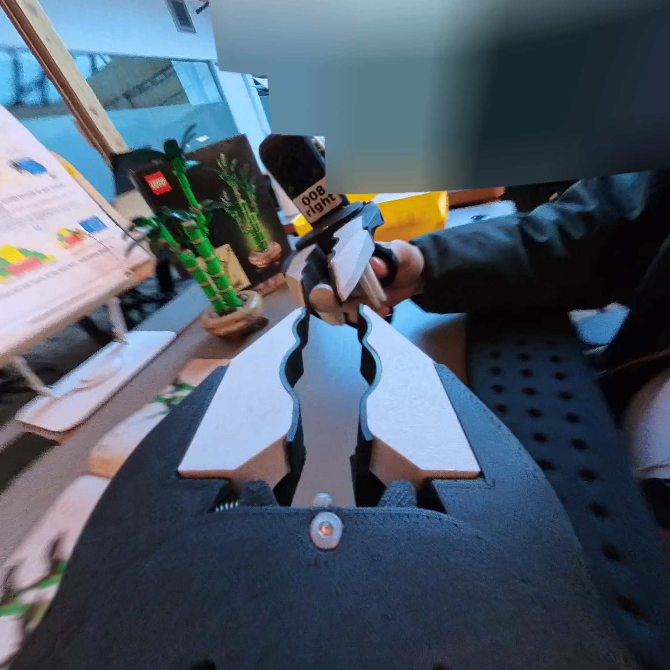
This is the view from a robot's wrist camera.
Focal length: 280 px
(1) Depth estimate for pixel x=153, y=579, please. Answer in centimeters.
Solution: 4.5 cm.
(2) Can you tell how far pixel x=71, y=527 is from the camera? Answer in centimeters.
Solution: 27.2 cm.
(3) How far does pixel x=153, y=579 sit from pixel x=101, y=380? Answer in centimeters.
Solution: 56.9 cm.
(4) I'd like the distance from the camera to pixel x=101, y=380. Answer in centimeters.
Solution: 47.7 cm.
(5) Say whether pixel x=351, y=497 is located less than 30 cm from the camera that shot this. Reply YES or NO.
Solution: YES.
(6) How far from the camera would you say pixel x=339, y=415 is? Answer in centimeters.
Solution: 29.5 cm.
